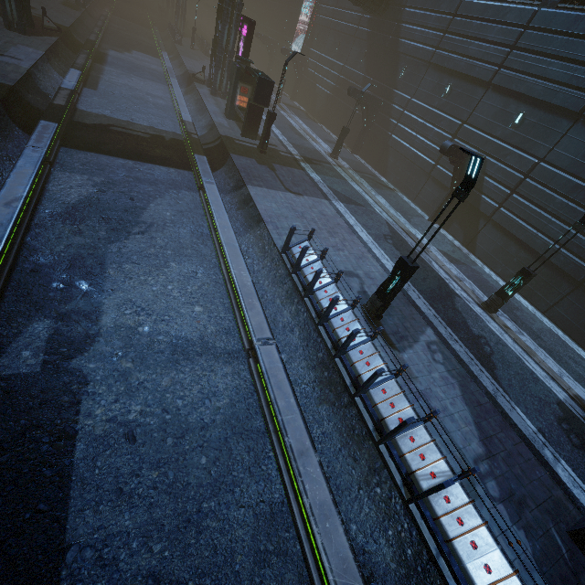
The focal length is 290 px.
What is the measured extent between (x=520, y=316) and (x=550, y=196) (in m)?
6.77

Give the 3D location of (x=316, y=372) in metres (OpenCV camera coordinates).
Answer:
(0.71, 2.33, 8.52)

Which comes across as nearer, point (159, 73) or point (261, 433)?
point (261, 433)

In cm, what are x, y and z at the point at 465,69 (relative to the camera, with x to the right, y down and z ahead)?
(1165, -1503, 1967)

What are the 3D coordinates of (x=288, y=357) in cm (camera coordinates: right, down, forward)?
(-13, 201, 898)

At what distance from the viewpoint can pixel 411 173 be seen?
23703mm

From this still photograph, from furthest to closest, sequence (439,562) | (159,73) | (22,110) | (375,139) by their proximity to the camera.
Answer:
(159,73), (375,139), (22,110), (439,562)

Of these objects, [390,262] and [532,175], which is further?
[532,175]

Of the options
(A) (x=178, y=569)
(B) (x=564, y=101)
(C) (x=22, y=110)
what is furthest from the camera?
(B) (x=564, y=101)

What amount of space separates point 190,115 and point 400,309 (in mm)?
20091

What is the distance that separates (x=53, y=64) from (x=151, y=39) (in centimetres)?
3166

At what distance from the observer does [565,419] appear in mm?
10086

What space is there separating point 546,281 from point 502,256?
2710 millimetres

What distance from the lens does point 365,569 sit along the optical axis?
5.86 metres

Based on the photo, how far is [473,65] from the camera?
1925 centimetres

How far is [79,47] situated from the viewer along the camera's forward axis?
25594mm

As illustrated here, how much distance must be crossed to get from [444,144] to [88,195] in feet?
60.7

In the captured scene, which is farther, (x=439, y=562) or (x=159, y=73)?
(x=159, y=73)

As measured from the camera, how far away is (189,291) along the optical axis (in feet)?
32.2

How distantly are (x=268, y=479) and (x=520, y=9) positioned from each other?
26786 mm

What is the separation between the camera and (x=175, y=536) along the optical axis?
17.6ft

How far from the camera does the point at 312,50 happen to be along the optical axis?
36.5 m

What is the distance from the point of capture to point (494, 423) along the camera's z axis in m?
8.73
